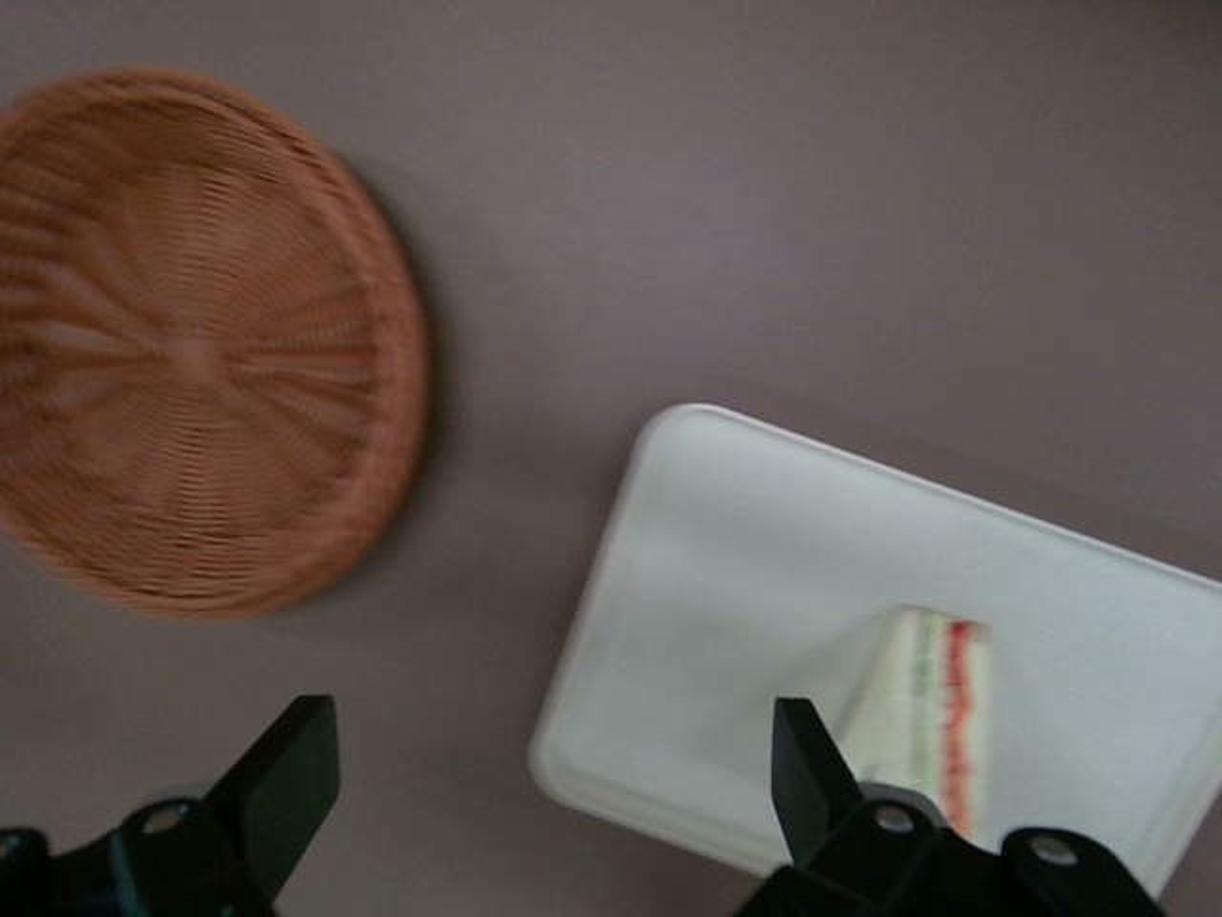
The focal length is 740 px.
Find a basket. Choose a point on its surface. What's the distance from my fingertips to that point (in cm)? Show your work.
Where the fingertips would meet: pixel (561, 705), depth ≈ 16.3 cm
Basket: pixel (214, 344), depth ≈ 43.6 cm
Forward = object depth - fingertip depth = 43.6 - 16.3 = 27.3 cm
Right of the fingertips ≈ -22.5 cm
Down from the fingertips ≈ -12.6 cm
Distance = √(forward² + right² + down²) = √(27.3² + (-22.5)² + (-12.6)²) = 37.6 cm
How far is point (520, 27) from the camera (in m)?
0.395
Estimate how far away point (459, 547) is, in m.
0.450
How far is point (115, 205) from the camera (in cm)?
42.7
